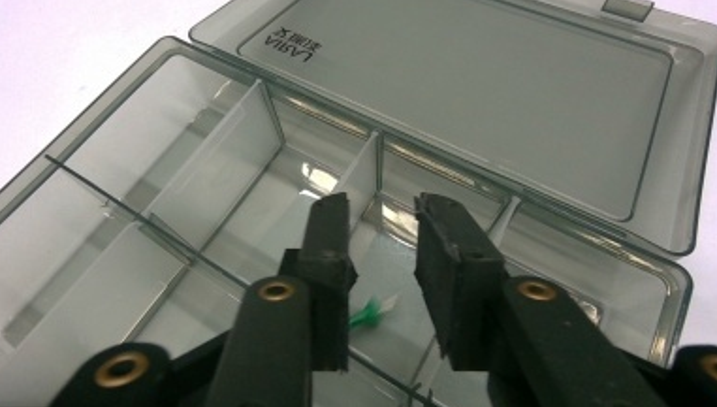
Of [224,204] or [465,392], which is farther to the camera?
[224,204]

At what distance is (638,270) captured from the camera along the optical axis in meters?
0.14

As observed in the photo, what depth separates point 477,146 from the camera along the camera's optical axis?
173 mm

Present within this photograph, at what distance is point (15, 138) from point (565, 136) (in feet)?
0.83

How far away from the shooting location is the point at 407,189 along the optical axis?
0.17 m

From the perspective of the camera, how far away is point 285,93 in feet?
0.48

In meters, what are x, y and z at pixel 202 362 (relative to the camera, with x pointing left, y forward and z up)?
(0.024, 0.061, -0.024)

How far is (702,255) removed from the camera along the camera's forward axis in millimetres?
155

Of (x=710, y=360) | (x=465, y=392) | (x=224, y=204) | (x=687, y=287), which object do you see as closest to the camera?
(x=710, y=360)

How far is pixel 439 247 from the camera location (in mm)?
79

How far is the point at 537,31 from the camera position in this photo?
0.20 meters

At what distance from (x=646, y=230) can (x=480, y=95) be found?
85 mm

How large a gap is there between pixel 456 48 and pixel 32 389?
209mm

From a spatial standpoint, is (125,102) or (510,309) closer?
(510,309)

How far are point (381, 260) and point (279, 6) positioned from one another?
141mm

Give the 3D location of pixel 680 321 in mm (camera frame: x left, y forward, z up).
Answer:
(-85, 110, -31)

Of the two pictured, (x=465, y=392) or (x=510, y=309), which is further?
(x=465, y=392)

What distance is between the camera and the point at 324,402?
0.14m

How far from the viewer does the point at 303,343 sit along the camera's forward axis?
56 millimetres

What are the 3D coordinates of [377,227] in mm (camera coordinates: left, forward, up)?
(-7, 164, -9)

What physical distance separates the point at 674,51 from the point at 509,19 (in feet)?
0.24

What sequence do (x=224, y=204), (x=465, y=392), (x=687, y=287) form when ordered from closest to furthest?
1. (x=687, y=287)
2. (x=465, y=392)
3. (x=224, y=204)
